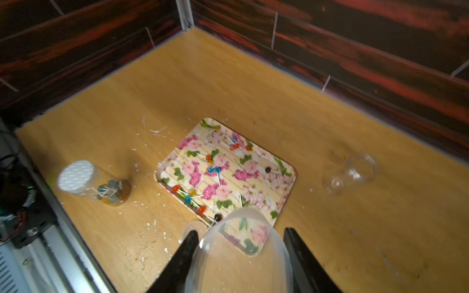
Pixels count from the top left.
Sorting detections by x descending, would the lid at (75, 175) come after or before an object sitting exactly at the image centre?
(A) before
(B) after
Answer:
B
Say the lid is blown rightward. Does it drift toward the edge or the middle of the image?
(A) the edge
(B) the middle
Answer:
B
